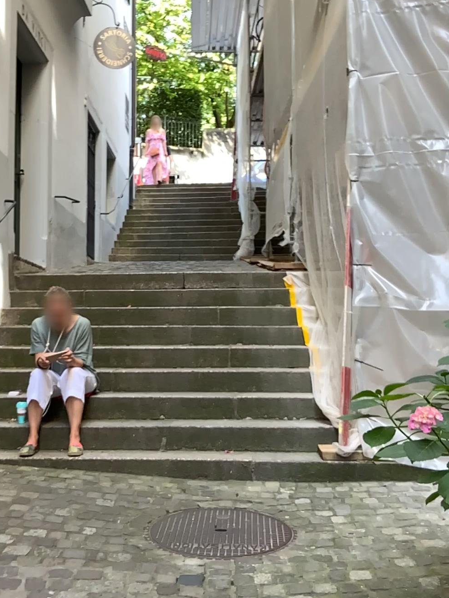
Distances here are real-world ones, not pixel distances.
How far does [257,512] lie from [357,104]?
262 cm

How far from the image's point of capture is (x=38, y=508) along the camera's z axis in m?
3.61

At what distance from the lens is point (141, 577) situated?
290 cm

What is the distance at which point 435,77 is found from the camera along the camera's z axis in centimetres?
462

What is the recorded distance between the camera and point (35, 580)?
280 centimetres

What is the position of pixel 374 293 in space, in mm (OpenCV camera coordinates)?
(921, -36, 4554)

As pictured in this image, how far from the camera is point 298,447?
491 cm

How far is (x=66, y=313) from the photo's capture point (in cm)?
471

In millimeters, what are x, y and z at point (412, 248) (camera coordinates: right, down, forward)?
(1144, -308, 4532)

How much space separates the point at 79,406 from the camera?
479 centimetres

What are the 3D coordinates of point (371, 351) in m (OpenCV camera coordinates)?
(0.90, 0.32, 4.54)

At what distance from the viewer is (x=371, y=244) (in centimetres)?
459

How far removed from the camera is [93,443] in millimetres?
4825
